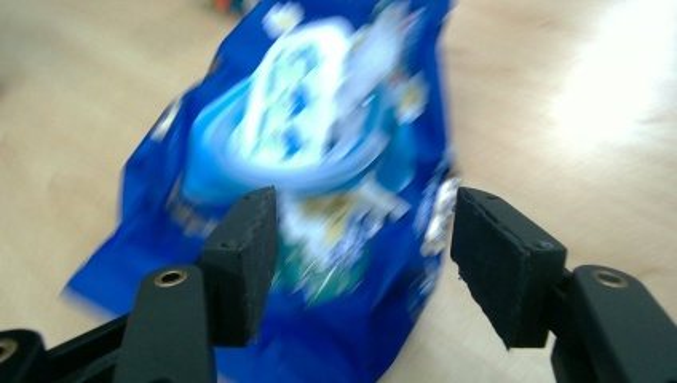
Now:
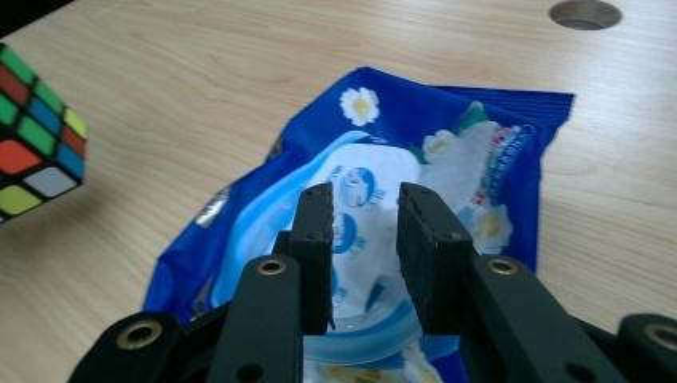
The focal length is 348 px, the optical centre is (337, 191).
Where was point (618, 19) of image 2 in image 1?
out of view
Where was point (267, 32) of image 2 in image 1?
out of view
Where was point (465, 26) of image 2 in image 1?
out of view
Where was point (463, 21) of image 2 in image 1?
out of view
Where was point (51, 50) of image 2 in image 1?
out of view
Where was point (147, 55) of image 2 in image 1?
out of view
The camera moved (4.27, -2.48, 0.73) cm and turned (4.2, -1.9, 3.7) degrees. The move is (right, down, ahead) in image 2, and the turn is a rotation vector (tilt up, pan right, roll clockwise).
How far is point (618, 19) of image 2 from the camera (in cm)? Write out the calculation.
In image 1: out of view, so can't triangulate
Depth ≈ 26.3 cm
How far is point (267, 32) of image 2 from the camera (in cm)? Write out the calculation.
In image 1: out of view, so can't triangulate
Depth ≈ 32.3 cm
